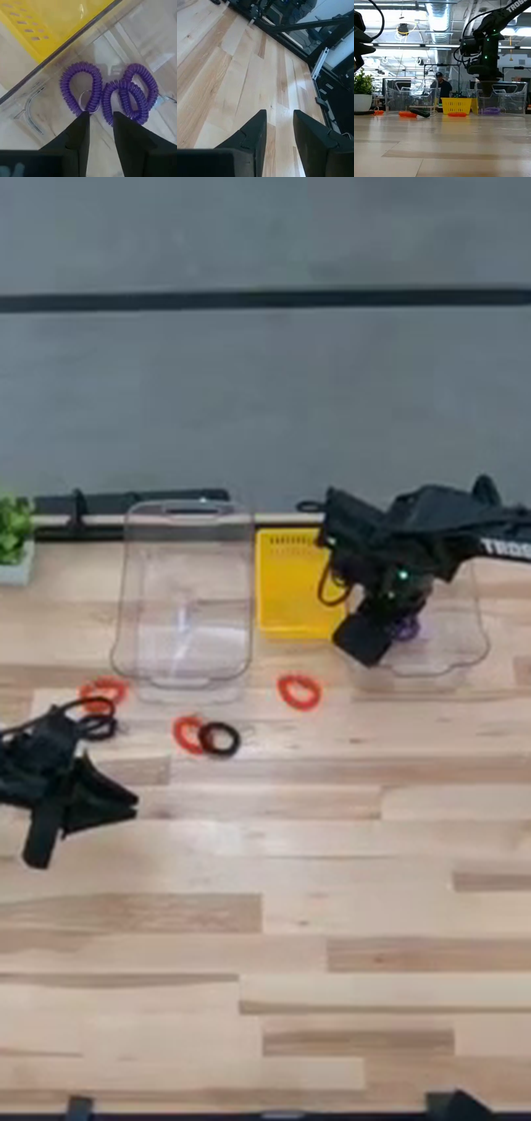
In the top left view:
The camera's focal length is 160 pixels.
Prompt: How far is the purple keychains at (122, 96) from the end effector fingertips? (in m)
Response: 0.060 m in a straight line.

